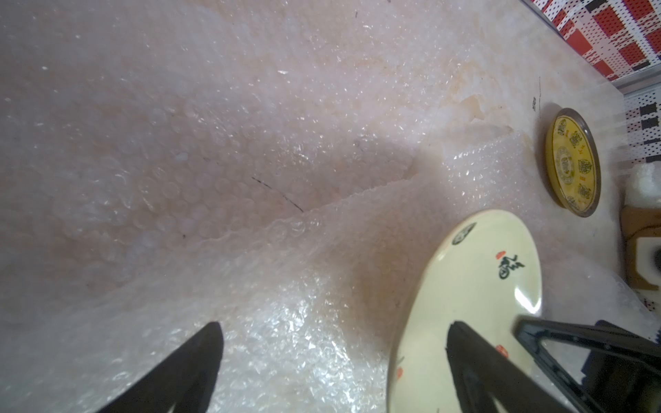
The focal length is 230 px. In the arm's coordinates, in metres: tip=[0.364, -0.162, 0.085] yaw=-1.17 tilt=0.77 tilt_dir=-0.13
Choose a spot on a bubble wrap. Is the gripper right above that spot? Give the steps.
Bubble wrap: at (250, 286)
Going straight down, the gripper lands at: (287, 300)
Offset right in the image ≈ -0.025 m
Offset up in the image ≈ 0.011 m
Image right, in the arm's axes = (cos(yaw), sin(yaw)) = (cos(-1.17), sin(-1.17)) = (0.390, -0.921)
Image up, in the arm's axes = (-sin(yaw), cos(yaw)) = (0.921, 0.390)
Move = offset right · image right + offset up · image up = -0.025 · (0.390, -0.921) + 0.011 · (0.921, 0.390) = (0.000, 0.027) m
New position = tip + move = (0.364, -0.162) + (0.000, 0.027) = (0.364, -0.135) m
Length of the move = √(0.000² + 0.027²) = 0.027 m
Lined up (within 0.02 m)? 0.027 ≥ 0.02, so no
